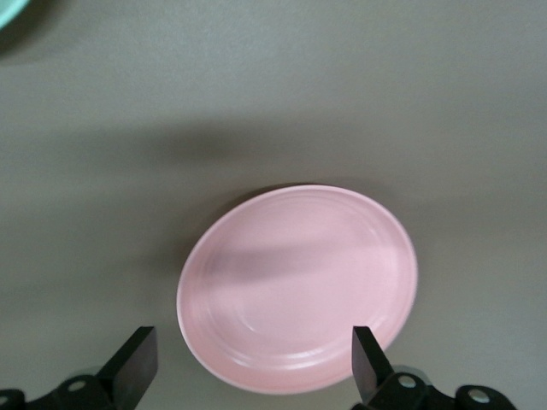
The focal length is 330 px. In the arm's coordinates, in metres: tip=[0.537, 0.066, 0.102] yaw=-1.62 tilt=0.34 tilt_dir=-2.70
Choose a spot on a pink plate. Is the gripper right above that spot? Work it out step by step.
Pink plate: at (306, 262)
Going straight down, the gripper lands at: (240, 240)
Gap right in the image ≈ 0.053 m
Gap up in the image ≈ -0.027 m
Image right, in the arm's axes = (cos(yaw), sin(yaw)) = (cos(-1.62), sin(-1.62)) = (-0.049, -0.999)
Image up, in the arm's axes = (-sin(yaw), cos(yaw)) = (0.999, -0.049)
Move = gap right × image right + gap up × image up = 0.053 × (-0.049, -0.999) + (-0.027) × (0.999, -0.049) = (-0.030, -0.052) m
Target = tip + move = (0.537, 0.066) + (-0.030, -0.052) = (0.507, 0.014) m
Distance to move = √((-0.030)² + (-0.052)²) = 0.060 m
Lined up (within 0.02 m)? 0.060 ≥ 0.02, so no
